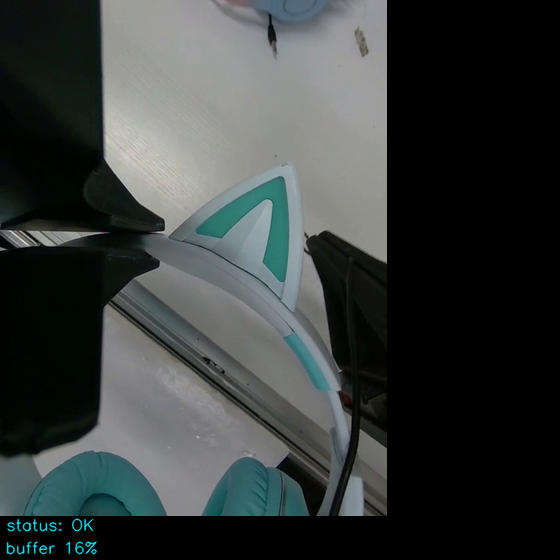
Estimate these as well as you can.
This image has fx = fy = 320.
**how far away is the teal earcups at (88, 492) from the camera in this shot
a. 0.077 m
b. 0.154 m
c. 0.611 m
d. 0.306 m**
b

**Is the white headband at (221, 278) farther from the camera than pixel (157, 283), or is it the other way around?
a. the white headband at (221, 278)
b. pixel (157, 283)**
b

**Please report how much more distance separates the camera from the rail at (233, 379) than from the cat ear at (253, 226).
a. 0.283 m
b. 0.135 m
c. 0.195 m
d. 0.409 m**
a

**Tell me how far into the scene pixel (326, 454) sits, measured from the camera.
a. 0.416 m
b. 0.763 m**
a

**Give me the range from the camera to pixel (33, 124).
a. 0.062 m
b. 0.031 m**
b

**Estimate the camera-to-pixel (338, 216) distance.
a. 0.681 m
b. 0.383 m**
b

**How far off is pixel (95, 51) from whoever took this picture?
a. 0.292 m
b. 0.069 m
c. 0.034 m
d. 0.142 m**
c

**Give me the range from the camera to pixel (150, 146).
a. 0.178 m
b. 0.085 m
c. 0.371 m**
c

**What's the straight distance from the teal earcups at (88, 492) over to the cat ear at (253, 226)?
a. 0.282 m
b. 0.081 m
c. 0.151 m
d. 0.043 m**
c

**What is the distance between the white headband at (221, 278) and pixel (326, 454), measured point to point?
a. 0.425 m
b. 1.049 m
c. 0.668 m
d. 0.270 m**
a

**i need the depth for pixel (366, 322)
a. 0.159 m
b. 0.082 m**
a

